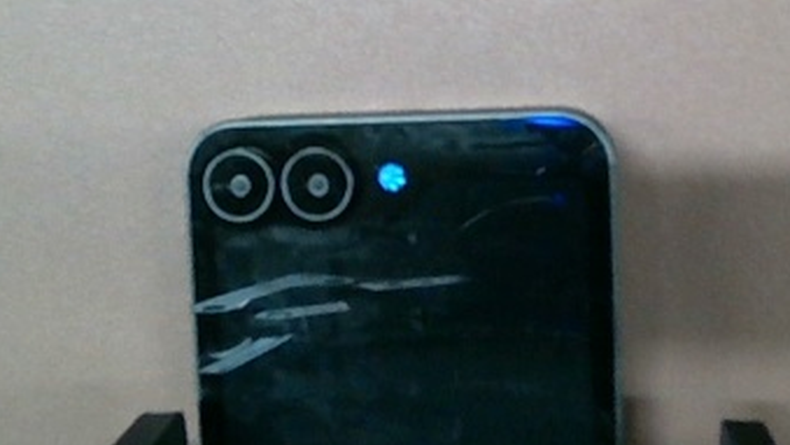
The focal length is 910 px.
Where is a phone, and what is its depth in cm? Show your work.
Position in the image: (408, 343)
Edge pixels: (198, 363), (615, 353)
Span in the image = sqrt((615 - 198)^2 + (363 - 353)^2) = 417 px
Real span ≈ 7.0 cm
Depth = focal length * real span / span in the image = 910 * 7.0 / 417 = 15.3 cm
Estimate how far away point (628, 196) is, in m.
0.160
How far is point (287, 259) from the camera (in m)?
0.151
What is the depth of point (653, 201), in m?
0.160
